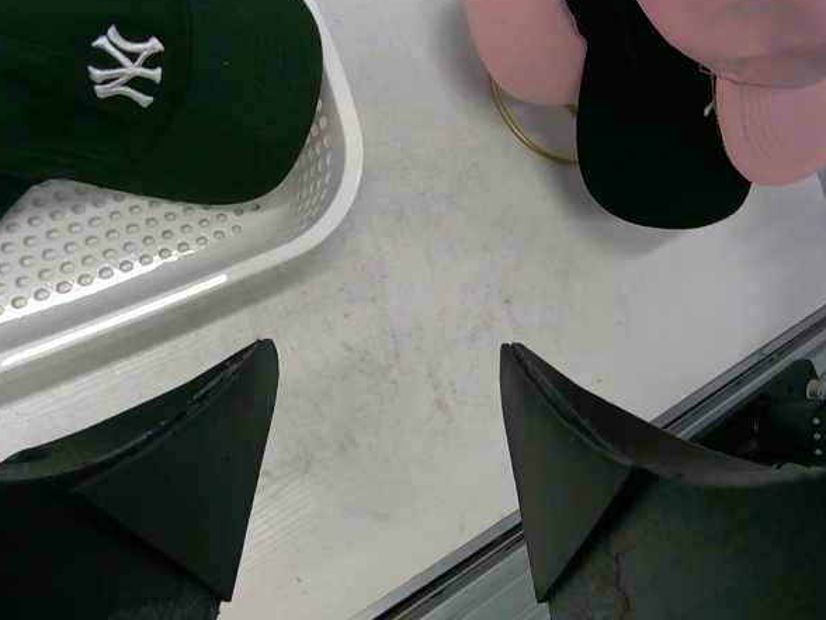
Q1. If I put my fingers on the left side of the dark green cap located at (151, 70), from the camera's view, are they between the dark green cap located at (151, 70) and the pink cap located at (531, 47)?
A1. No

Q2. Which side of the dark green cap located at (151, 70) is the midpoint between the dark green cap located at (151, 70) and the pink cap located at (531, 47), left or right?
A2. Right

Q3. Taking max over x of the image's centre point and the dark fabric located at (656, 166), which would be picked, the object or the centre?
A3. The object

